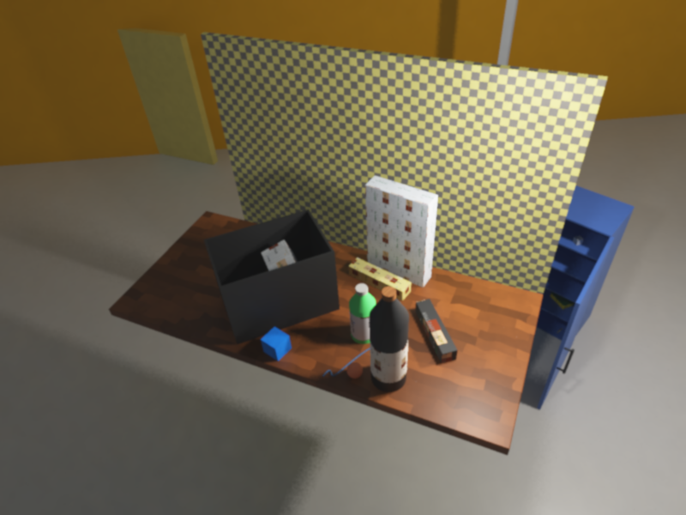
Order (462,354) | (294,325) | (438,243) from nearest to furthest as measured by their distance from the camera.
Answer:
(462,354) < (294,325) < (438,243)

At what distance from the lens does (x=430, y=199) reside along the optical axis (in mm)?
1332

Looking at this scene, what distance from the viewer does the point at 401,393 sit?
49.71 inches

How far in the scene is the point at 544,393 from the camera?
209.7cm

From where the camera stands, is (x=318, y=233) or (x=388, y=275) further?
(x=388, y=275)

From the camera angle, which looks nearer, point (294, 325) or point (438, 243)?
point (294, 325)

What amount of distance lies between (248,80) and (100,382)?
62.84 inches

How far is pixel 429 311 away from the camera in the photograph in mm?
1397

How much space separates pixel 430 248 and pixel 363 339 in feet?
1.05

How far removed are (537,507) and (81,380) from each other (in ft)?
6.66

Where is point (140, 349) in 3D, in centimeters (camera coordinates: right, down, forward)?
(-99.3, 45.1, 253.7)

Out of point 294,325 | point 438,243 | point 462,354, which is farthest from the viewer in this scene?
point 438,243

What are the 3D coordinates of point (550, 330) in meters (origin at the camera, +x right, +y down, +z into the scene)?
(0.994, 0.346, 2.475)

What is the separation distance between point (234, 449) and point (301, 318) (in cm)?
98.7

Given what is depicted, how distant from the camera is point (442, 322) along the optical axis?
1367 mm

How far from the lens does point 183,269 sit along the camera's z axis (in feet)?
5.37

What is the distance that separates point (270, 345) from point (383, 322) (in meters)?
0.36

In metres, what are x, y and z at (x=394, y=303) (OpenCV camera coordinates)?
(0.110, 0.097, 1.098)

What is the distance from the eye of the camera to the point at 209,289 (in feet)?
5.12

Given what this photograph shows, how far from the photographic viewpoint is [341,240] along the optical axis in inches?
77.78

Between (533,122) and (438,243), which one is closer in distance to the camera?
(533,122)

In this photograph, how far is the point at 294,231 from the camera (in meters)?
1.49

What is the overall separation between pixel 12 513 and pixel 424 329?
1785 millimetres
